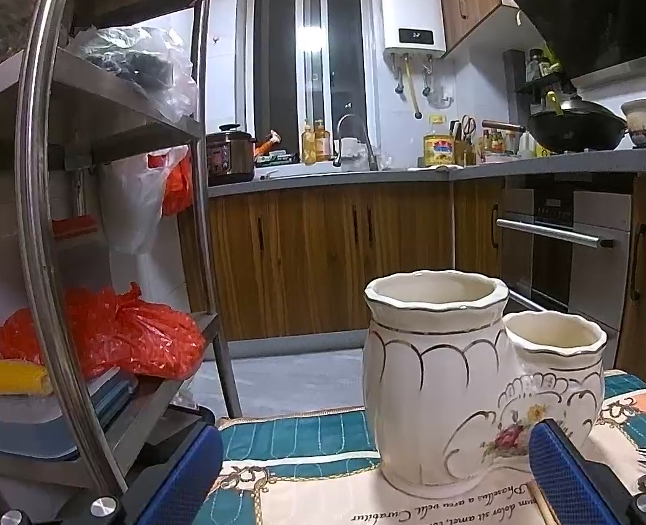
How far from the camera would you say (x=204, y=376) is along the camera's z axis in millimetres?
1571

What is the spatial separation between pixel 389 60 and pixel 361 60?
0.750ft

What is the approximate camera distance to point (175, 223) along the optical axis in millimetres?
1580

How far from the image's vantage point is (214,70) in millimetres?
1892

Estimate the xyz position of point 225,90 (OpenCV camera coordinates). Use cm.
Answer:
(-55.3, -96.0, 191.7)

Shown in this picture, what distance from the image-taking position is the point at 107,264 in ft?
2.385

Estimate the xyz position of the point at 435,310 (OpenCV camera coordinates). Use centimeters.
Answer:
(5.4, 2.2, 17.8)

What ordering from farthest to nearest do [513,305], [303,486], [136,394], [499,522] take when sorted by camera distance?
[513,305] → [136,394] → [303,486] → [499,522]

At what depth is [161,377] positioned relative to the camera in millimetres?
522

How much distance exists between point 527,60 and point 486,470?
2069mm

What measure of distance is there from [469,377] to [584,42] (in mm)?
1544

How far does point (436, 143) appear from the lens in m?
1.851

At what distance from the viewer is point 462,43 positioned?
170.9cm

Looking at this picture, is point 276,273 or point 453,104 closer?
point 276,273

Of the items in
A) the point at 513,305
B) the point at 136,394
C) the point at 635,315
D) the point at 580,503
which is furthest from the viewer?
the point at 513,305

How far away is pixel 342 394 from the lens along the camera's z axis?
133.3cm

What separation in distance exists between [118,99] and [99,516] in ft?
1.628

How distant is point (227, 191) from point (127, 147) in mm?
814

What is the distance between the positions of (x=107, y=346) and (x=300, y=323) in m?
1.262

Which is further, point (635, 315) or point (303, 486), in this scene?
point (635, 315)

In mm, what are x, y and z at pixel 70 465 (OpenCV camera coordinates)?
(-288, 202, 306)

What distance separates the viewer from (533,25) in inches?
50.70

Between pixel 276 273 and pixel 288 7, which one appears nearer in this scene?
pixel 276 273
